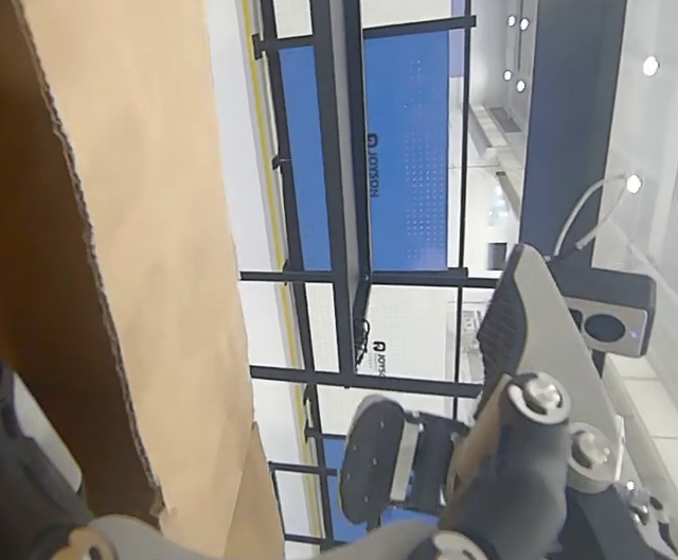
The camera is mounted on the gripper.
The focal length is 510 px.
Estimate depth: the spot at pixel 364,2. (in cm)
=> around 258 cm
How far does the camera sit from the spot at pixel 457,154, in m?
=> around 2.99 m
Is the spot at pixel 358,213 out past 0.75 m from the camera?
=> yes
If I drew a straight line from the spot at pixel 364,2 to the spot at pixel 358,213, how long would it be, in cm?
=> around 195 cm
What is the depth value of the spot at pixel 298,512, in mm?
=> around 3646 mm
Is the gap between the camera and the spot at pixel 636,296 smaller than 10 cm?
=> no
